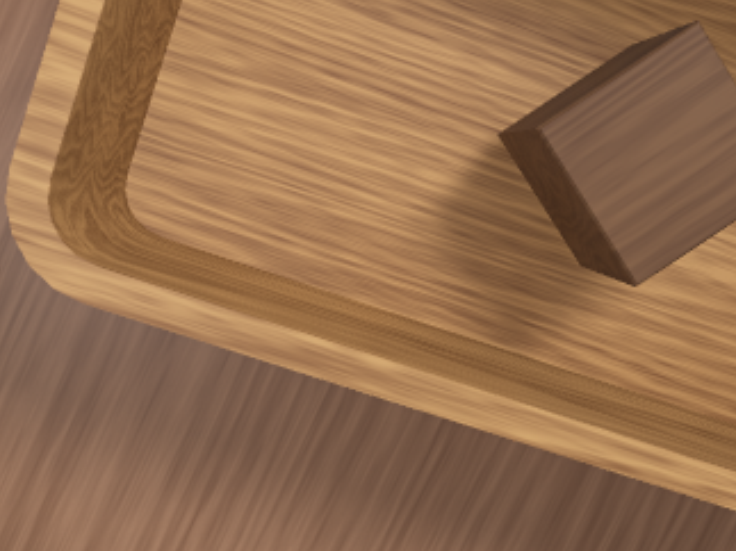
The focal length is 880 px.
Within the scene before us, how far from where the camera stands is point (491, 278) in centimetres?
24.2

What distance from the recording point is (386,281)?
0.240m

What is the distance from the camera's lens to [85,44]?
0.531 ft

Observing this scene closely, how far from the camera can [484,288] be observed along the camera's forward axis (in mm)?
242

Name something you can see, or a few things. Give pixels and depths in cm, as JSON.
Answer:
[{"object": "cube", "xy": [645, 155], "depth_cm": 19.7}]

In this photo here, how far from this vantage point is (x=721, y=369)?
9.82 inches

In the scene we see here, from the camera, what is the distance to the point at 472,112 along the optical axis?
0.236m

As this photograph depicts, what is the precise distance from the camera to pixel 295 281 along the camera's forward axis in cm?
23.8
